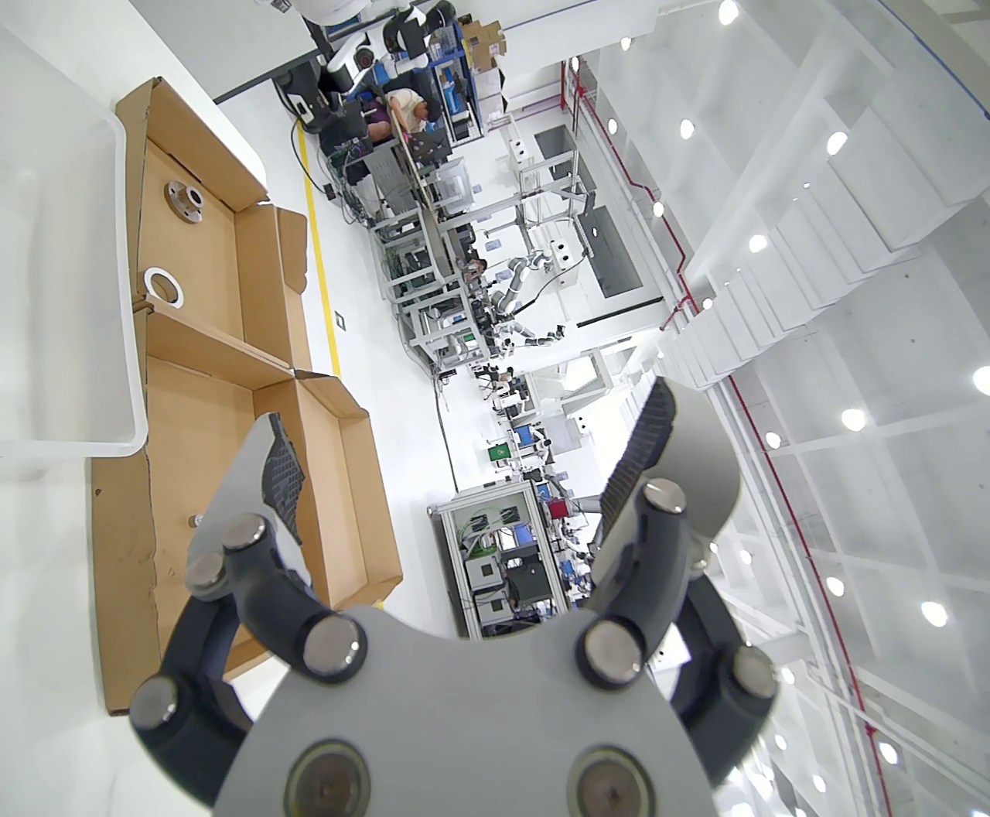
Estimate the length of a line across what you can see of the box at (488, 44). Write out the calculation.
True span ≈ 39.1 cm
Edges: (466, 50), (504, 40)
Span in the image = √((504 - 466)² + (50 - 40)²) = 39 px
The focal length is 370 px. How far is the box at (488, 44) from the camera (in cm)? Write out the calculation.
Distance from the camera = focal length · true span / span in the image = 370 · 39.1 / 39 = 370.9 cm
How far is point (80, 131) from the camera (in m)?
0.28
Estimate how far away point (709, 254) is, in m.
4.15
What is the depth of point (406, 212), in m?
3.78
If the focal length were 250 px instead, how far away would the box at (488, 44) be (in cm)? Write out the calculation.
Distance from the camera = focal length · true span / span in the image = 250 · 39.1 / 39 = 250.6 cm
